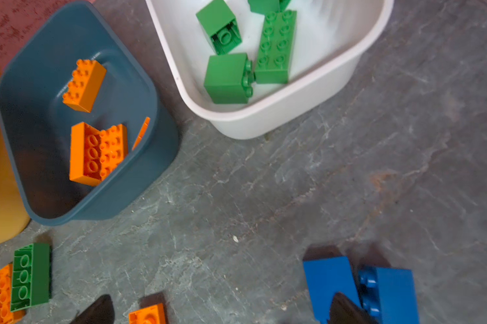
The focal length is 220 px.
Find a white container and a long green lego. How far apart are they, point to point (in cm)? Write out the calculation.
White container: at (340, 22), depth: about 20.4 cm
Long green lego: at (279, 23), depth: about 21.8 cm
Offset in the image plane: about 5.3 cm
Depth offset = 21.8 - 20.4 = 1.4 cm
Distance = sqrt(offset in the image plane^2 + depth offset^2) = sqrt(5.3^2 + 1.4^2) = 5.5 cm
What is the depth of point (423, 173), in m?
0.171
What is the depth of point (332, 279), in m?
0.161
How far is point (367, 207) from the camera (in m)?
0.178
